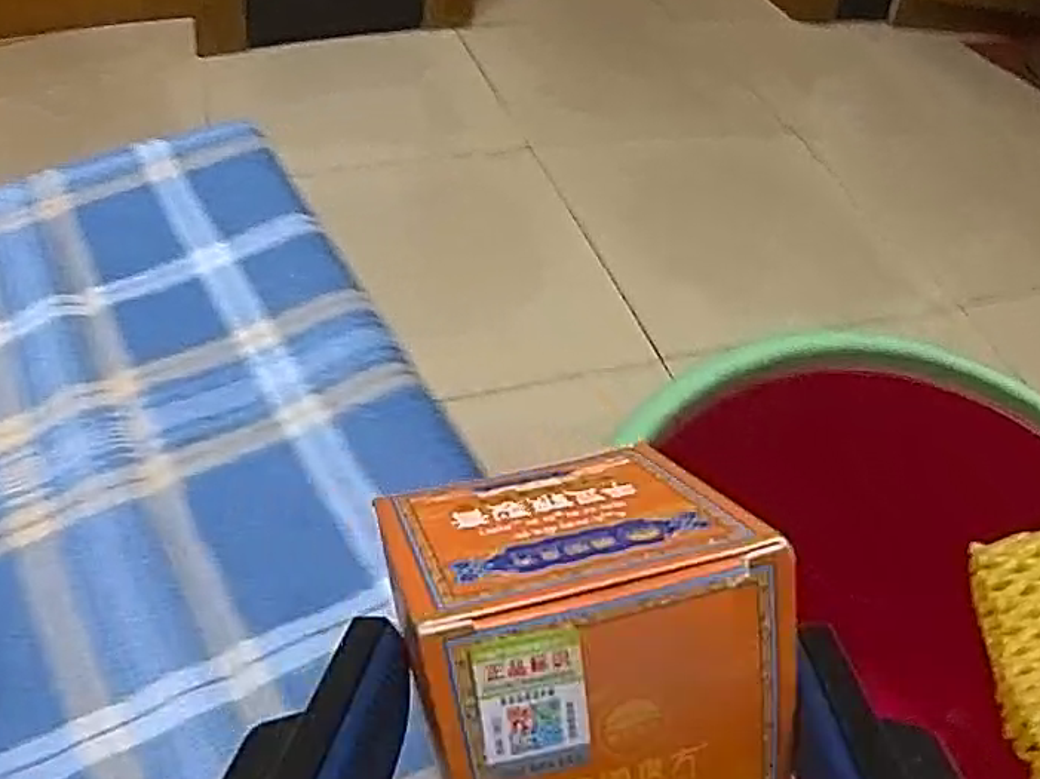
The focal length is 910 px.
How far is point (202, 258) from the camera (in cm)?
29.6
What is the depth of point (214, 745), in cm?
18.4
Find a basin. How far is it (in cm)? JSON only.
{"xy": [853, 355], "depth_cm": 33.8}
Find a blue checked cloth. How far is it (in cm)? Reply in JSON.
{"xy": [52, 377], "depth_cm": 24.9}
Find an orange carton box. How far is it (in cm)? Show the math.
Pixel: (601, 666)
Edges: (424, 710), (795, 615)
Size in pixels = √((795 - 424)² + (710 - 615)²) = 383 px
Physical size ≈ 4.5 cm
Depth = focal length · physical size / size in pixels = 910 · 4.5 / 383 = 10.7 cm
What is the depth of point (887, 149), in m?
1.612
